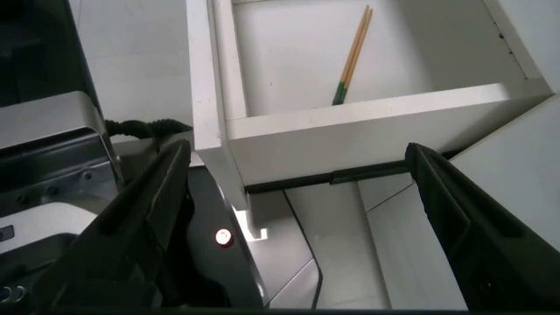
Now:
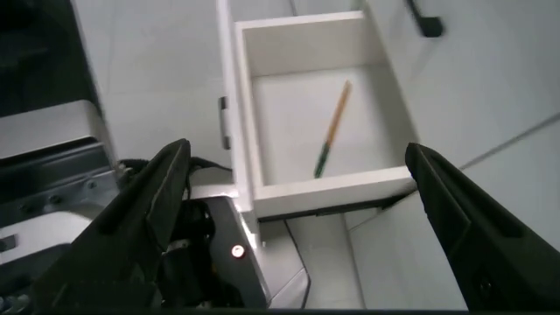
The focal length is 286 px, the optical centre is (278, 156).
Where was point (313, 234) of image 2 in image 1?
[322, 218]
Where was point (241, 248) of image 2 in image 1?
[227, 232]
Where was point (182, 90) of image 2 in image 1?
[165, 55]
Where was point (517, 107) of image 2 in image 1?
out of view
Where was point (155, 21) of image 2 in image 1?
out of view
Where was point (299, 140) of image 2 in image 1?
[303, 81]
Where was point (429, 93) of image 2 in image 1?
out of view
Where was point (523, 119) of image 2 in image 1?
out of view
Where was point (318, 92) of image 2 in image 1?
[328, 21]
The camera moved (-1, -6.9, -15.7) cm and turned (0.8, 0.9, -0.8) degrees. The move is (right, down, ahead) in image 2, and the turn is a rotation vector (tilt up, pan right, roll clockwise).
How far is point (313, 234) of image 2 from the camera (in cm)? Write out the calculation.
Match in image 1: (322, 218)
Lens distortion: small
Without the rotation = (322, 218) rotated by (-0.8, -0.9, 0.8) degrees = (317, 223)
Disparity in y = 223 - 234 = -11 px
Pixels from centre = 223 - 156 = 67 px
Depth = (focal length * move down - pixels from centre * move ahead) / disparity = (286 * (-6.9) - 67 * (-15.7)) / (-11) = (-1973.4 - (-1051.9)) / (-11) = -921.5 / (-11) = 83.8 cm
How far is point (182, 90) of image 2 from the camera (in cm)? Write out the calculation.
Match in image 1: (165, 55)
Lens distortion: small
Without the rotation = (165, 55) rotated by (-0.8, -0.9, 0.8) degrees = (162, 57)
Disparity in y = 57 - 90 = -33 px
Pixels from centre = 57 - 156 = -99 px
Depth = (focal length * move down - pixels from centre * move ahead) / disparity = (286 * (-6.9) - (-99) * (-15.7)) / (-33) = (-1973.4 - 1554.3) / (-33) = -3527.7 / (-33) = 106.9 cm
